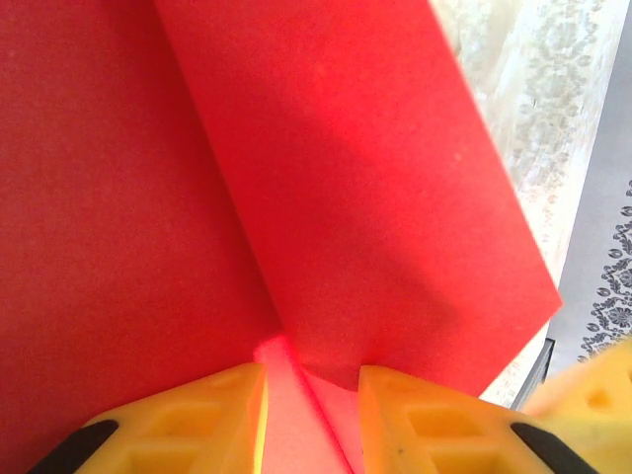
From the look of it, the spot at pixel column 542, row 36 is 19.9 cm from the camera.
Checking the spot at pixel column 626, row 153 against the spot at pixel column 192, row 308, the one with less depth is the spot at pixel column 192, row 308.
The depth at the spot at pixel column 208, row 62 is 6.8 cm.
